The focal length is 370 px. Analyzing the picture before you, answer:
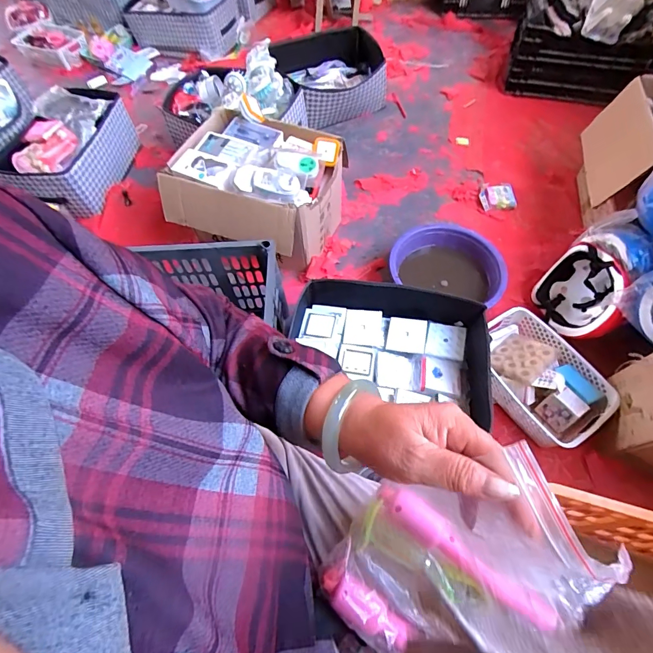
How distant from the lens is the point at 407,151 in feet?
4.71

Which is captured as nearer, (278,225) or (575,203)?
(278,225)

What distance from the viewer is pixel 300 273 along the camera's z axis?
3.556 feet

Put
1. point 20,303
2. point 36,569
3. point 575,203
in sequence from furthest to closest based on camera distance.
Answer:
point 575,203, point 20,303, point 36,569

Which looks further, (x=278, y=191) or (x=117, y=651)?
(x=278, y=191)

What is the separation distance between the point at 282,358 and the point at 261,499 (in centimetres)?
11.0

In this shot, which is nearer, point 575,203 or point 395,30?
point 575,203

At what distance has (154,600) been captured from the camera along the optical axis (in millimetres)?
181

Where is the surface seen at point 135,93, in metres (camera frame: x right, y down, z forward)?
(-0.884, -1.079, 1.746)

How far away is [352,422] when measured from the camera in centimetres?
26.8

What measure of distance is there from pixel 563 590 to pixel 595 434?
0.62 meters

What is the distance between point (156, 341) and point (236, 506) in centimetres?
11.9

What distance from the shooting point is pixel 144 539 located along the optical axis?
0.648ft

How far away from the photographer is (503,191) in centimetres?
121.4

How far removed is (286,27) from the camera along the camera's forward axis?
2.04 metres

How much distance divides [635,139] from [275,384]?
131.9cm

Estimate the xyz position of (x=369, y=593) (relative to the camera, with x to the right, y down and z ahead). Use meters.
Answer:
(0.040, 0.248, 0.347)

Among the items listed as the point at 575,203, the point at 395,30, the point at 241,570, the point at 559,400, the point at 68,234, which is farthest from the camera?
the point at 395,30

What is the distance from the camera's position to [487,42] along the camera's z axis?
1808mm

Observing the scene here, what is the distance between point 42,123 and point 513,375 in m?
1.69

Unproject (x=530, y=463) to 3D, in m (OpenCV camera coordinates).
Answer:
(0.119, 0.080, 0.217)

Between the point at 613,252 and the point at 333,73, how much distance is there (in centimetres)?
127.1

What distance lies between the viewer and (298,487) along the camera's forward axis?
0.41 m
